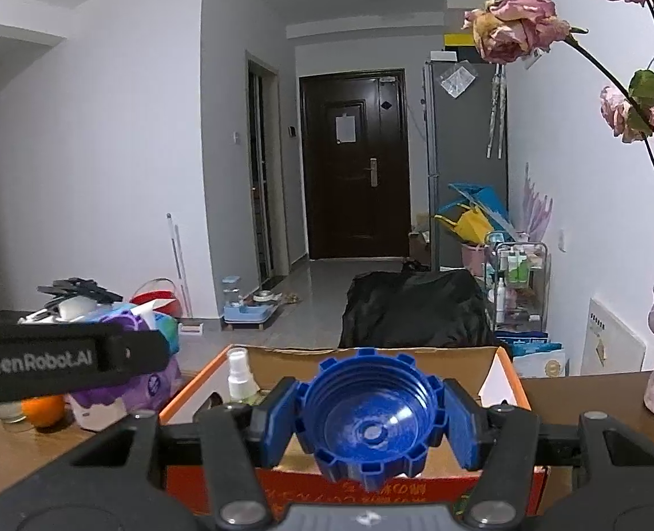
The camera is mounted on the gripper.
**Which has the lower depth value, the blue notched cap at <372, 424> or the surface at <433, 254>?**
the blue notched cap at <372, 424>

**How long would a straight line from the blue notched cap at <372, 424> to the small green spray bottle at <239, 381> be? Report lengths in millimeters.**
244 mm

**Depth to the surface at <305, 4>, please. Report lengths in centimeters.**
367.4 cm

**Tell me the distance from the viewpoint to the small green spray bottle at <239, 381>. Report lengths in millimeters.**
353 mm

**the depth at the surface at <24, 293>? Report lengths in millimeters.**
3294 mm

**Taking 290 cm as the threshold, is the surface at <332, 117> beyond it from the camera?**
yes

